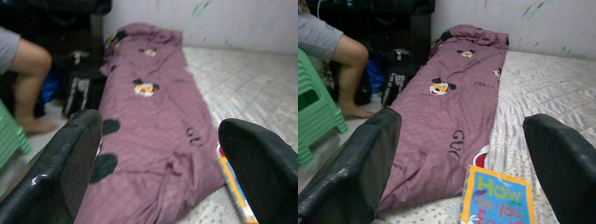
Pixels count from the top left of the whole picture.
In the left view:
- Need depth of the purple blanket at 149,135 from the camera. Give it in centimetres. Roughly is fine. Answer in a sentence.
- In camera coordinates, the purple blanket at 149,135 has a depth of 61 centimeters.
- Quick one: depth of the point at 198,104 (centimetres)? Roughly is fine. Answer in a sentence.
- Along the camera's viewing axis, the point at 198,104 is 79 centimeters out.
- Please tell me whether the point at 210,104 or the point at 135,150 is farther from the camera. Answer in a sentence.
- Of the point at 210,104 and the point at 135,150, the more distant from the viewpoint is the point at 210,104.
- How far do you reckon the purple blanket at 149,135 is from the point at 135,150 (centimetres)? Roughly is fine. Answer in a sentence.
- Between the purple blanket at 149,135 and the point at 135,150, the distance is 8 centimeters.
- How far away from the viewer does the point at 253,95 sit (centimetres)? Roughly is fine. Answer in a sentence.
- The distance from the camera to the point at 253,95 is 94 centimeters.
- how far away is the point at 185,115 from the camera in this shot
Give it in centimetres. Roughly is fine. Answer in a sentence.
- Relative to the camera, the point at 185,115 sits at a depth of 72 centimeters.
